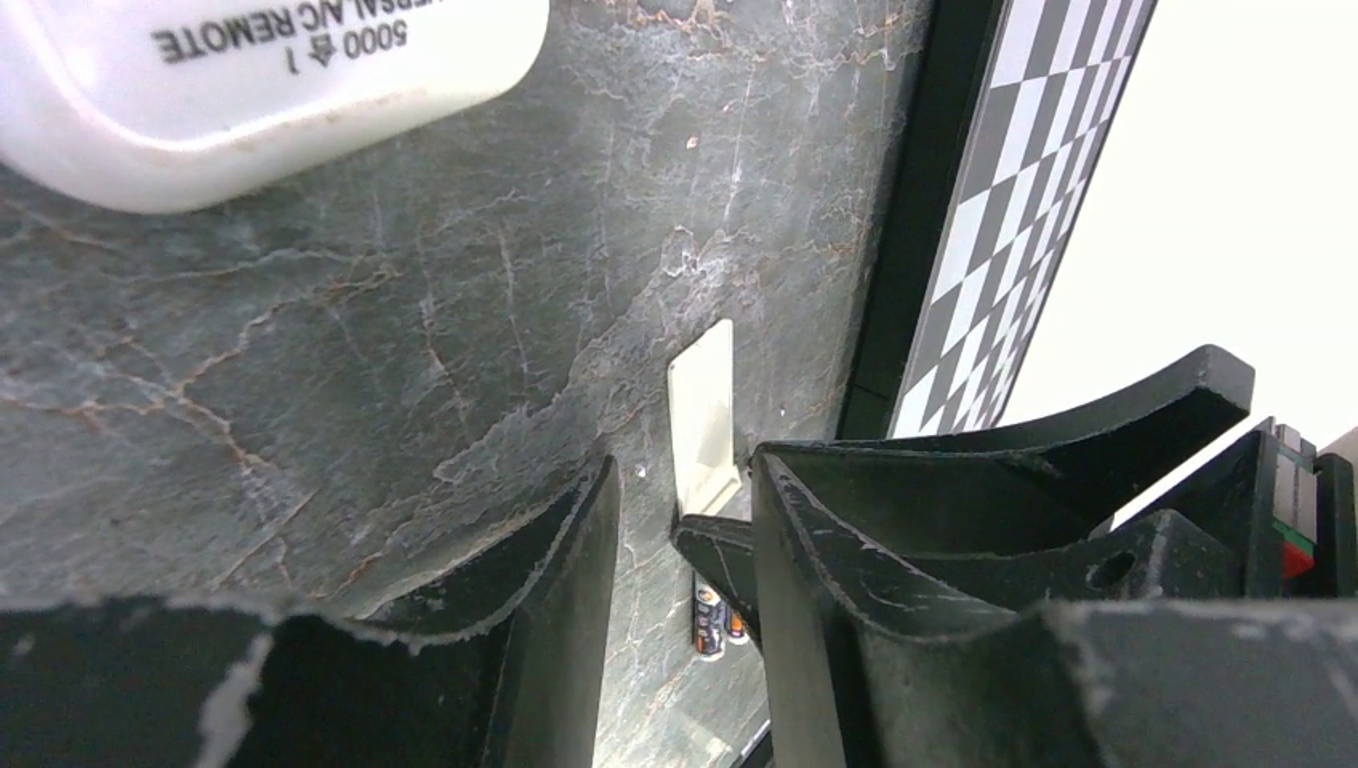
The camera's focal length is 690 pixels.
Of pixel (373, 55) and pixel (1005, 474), pixel (1005, 474) is higher.
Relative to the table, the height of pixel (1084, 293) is 4 cm.
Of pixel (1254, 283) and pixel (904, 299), pixel (1254, 283) is higher.
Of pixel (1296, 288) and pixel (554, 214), pixel (554, 214) is lower.
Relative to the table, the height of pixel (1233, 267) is 12 cm.
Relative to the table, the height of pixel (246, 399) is 0 cm.
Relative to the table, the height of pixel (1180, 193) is 7 cm.
